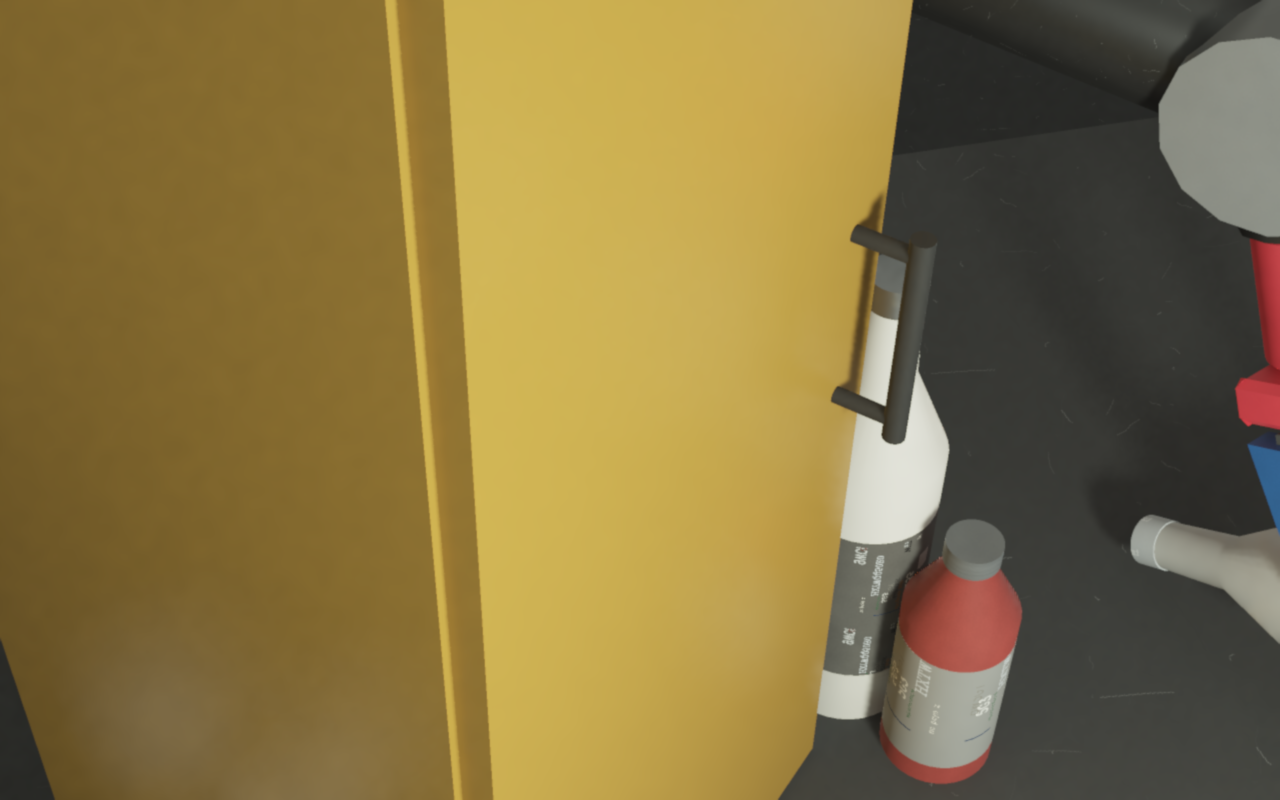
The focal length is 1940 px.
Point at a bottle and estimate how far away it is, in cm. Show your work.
Pixel: (951, 658)
Edges: (895, 639), (1010, 662)
Size in pixels = √((1010 − 895)² + (662 − 639)²) = 117 px
True size ≈ 6.1 cm
Distance from the camera = focal length × true size ÷ size in pixels = 1940 × 6.1 ÷ 117 = 101.1 cm
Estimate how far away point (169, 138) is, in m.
0.545
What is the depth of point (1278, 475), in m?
0.987
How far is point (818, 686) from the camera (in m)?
1.043
